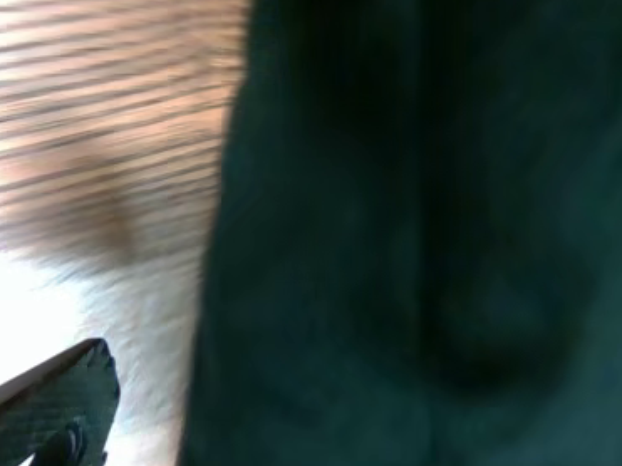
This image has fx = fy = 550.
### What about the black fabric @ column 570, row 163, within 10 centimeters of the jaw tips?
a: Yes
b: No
a

